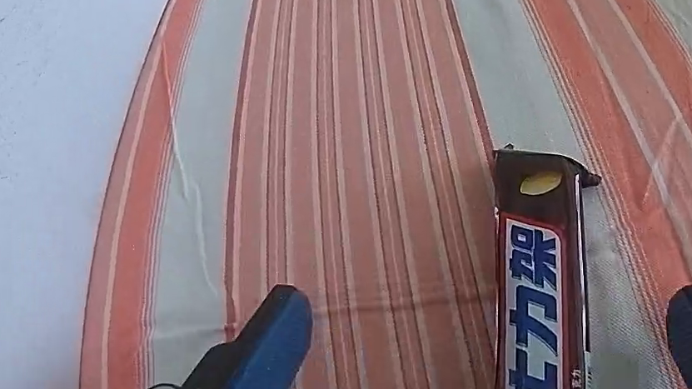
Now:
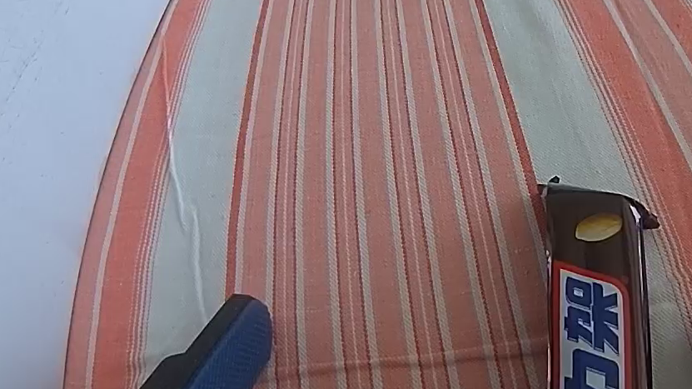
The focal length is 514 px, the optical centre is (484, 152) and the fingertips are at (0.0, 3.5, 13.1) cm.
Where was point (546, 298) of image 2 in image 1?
[496, 245]
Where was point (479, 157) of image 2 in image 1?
[443, 129]
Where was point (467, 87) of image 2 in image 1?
[434, 68]
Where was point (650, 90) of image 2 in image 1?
[600, 66]
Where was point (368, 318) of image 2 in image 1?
[347, 270]
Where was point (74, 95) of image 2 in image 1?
[86, 89]
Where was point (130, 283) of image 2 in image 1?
[141, 252]
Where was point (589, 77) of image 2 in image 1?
[544, 56]
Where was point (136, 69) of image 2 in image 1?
[140, 66]
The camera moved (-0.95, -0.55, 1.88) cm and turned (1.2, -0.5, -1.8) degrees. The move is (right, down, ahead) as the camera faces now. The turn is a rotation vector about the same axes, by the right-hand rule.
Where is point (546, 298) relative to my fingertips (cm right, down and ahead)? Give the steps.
Same point in image 1: (496, 245)
Lens distortion: small
Without the rotation = (496, 245) rotated by (-1.2, 0.5, 1.8) degrees = (497, 257)
Parallax in x = 497 - 546 = -49 px
Pixels from centre = 497 - 484 = 13 px
Depth = (focal length · move right - pixels from centre · move ahead) / parallax = (514 · (-0.95) - 13 · 1.88) / (-49) = (-488.3 - 24.44) / (-49) = -512.74 / (-49) = 10.5 cm
Right of the camera ≈ 1.3 cm
Down from the camera ≈ 3.1 cm
From the fingertips = (right, down, depth) - fingertips = (1.3, 3.1, 10.5) - (0.0, 3.5, 13.1) = (1.3, -0.4, -2.6) cm
Between the fingers? maybe
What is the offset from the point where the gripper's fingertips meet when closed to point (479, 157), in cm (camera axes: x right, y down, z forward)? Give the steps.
Same point in image 1: (443, 129)
Lens distortion: small
Without the rotation = (443, 129) rotated by (-1.2, 0.5, 1.8) degrees = (448, 139)
Parallax in x = 448 - 479 = -31 px
Pixels from centre = 448 - 484 = -36 px
Depth = (focal length · move right - pixels from centre · move ahead) / parallax = (514 · (-0.95) - (-36) · 1.88) / (-31) = (-488.3 - (-67.68)) / (-31) = -420.62 / (-31) = 13.6 cm
Right of the camera = (x - centre x) · depth / focal length = (479 - 484) · 13.6 / 514 = -0.1 cm
Down from the camera = (y - centre y) · depth / focal length = (157 - 152) · 13.6 / 514 = 0.1 cm
From the fingertips = (right, down, depth) - fingertips = (-0.1, 0.1, 13.6) - (0.0, 3.5, 13.1) = (-0.1, -3.4, 0.5) cm
Between the fingers? no
